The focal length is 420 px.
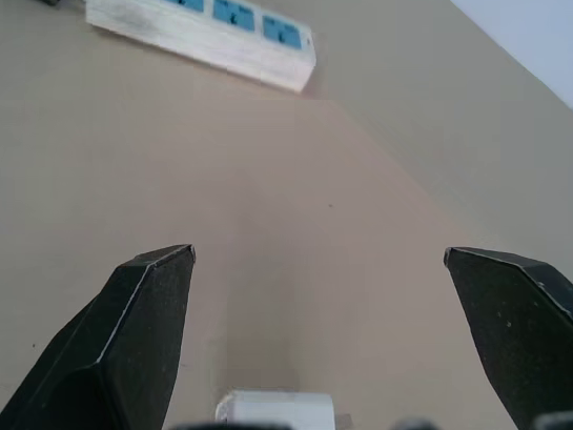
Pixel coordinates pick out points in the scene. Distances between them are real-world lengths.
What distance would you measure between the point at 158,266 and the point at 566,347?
7.0 cm

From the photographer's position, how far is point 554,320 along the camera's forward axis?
0.07 metres

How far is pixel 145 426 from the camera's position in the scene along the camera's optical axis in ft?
0.23

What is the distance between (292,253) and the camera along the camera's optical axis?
267mm

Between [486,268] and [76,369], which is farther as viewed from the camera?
[486,268]

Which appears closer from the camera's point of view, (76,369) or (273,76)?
(76,369)

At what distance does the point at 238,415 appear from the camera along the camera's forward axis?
0.562 ft

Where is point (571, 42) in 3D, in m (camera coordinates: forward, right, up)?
(0.575, 0.400, 0.242)

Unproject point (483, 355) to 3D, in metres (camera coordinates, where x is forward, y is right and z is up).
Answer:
(0.087, 0.042, -0.030)

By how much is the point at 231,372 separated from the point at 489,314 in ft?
0.52

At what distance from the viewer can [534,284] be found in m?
0.07

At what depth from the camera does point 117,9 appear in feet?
0.94

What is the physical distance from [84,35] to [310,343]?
0.26 meters

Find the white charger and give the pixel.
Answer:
(274, 410)

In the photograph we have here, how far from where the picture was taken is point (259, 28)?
325 mm

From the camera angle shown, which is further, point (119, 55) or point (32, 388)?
point (119, 55)

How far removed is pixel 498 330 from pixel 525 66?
0.67 m

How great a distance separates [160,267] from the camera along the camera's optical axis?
3.13 inches
